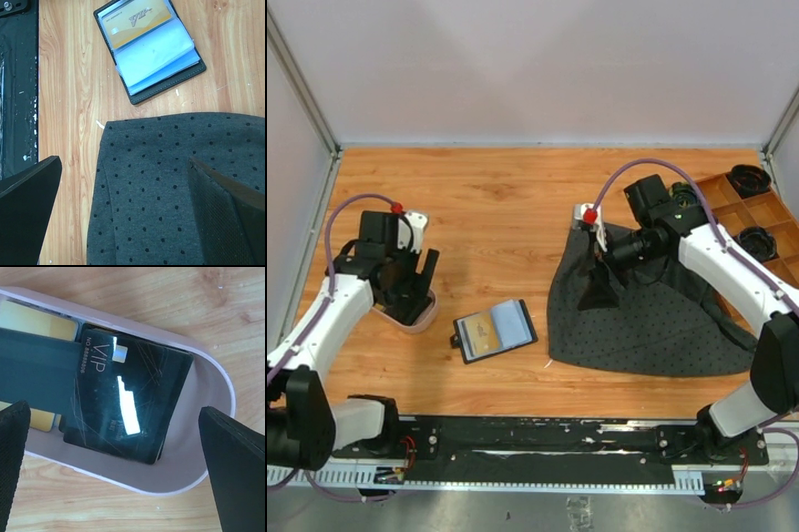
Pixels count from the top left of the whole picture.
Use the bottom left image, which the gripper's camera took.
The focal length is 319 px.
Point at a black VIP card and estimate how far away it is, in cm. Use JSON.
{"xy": [129, 394], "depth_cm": 21.7}
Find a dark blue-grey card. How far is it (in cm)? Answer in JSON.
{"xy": [18, 369], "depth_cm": 22.6}
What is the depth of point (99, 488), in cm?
26.2
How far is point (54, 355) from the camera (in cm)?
21.8
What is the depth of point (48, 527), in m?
0.281
